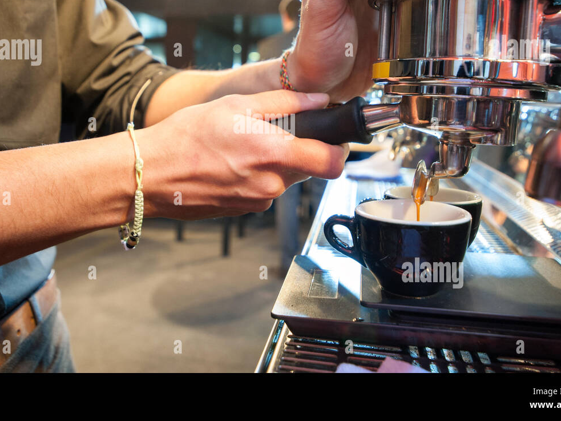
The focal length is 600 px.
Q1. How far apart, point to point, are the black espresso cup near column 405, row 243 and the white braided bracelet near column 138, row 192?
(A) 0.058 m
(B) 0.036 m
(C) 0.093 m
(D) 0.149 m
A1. (D)

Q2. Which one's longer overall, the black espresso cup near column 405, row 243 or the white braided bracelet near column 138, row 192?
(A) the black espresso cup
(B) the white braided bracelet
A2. (B)

